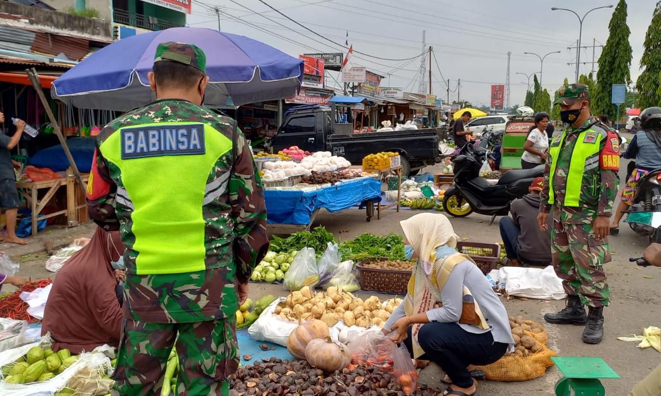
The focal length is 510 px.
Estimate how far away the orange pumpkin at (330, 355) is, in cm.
364.6
